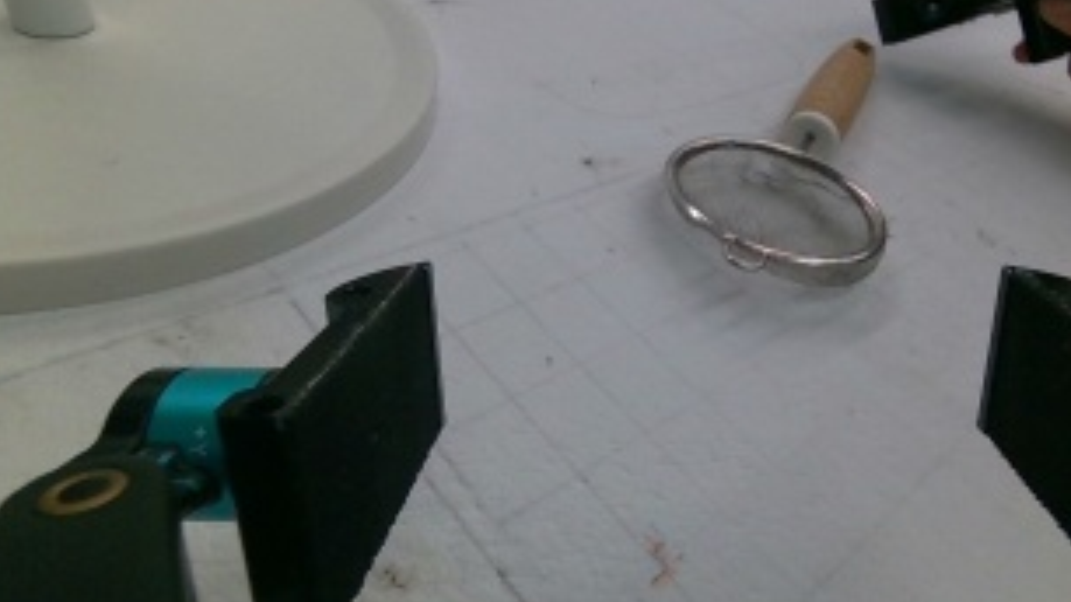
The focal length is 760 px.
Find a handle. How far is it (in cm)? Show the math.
Pixel: (834, 92)
Opposite edges: (809, 84), (859, 109)
Size in the image = √((859 − 809)² + (109 − 84)²) = 56 px
Physical size ≈ 2.2 cm
Depth = focal length × physical size / size in the image = 760 × 2.2 / 56 = 29.9 cm
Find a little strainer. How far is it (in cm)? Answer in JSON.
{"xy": [796, 222], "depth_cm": 25.4}
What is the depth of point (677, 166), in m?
0.241
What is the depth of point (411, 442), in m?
0.094
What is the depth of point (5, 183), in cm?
16.4
